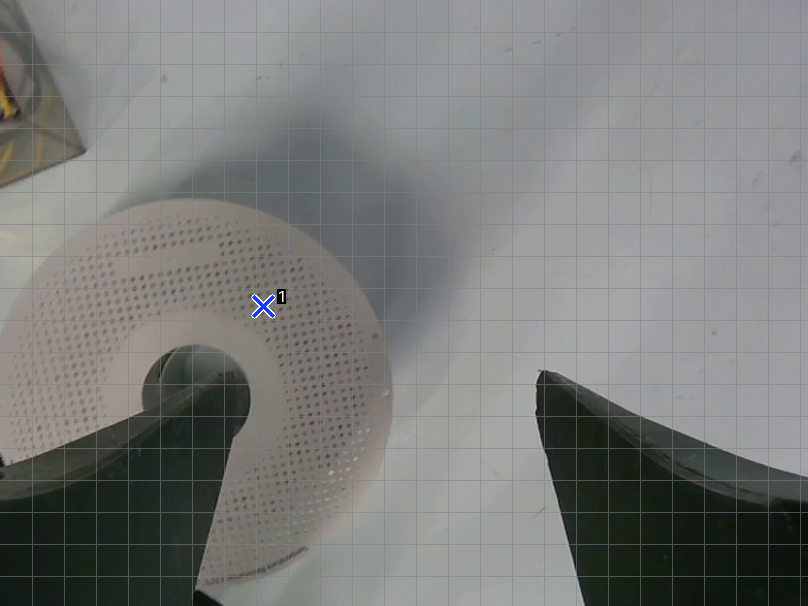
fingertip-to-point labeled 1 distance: 128 millimetres
